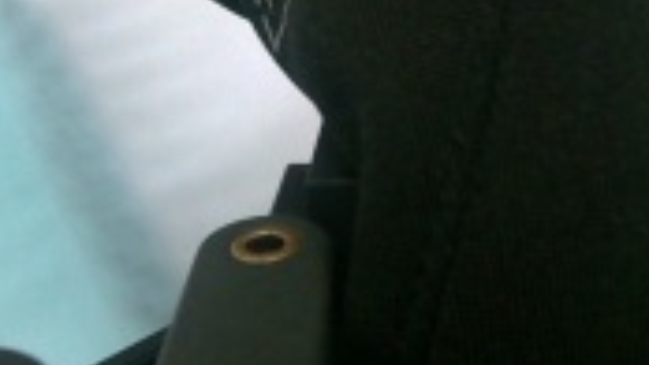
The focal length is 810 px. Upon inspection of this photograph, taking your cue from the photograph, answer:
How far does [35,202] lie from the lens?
0.26 metres

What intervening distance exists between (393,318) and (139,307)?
0.18 meters

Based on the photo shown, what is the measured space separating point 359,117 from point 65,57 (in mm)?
219

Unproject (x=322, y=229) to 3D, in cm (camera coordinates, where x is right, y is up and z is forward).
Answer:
(0.0, -0.5, 8.5)

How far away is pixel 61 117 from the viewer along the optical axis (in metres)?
0.27

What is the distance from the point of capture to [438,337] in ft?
0.23

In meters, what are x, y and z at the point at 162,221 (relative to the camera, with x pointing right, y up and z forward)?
(-0.047, -0.011, 0.255)

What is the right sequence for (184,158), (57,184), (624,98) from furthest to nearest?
(184,158) > (57,184) > (624,98)

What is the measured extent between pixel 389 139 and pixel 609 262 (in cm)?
2.3

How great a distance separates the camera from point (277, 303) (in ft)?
0.24

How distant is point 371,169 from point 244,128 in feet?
0.61

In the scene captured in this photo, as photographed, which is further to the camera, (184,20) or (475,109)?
(184,20)

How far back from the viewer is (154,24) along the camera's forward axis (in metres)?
0.28

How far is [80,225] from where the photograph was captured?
0.701 feet

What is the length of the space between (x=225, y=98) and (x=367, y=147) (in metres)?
0.19

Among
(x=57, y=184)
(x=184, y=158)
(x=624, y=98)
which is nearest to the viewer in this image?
(x=624, y=98)

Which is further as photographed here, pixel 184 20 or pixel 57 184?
pixel 184 20

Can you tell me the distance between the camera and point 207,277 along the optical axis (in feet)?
0.25

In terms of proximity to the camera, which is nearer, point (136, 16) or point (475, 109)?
point (475, 109)

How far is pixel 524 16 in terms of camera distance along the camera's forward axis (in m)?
0.07

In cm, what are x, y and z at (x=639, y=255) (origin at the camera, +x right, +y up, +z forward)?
(2.8, -0.6, 6.8)

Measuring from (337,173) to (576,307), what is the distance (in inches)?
1.22

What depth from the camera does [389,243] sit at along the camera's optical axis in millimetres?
74
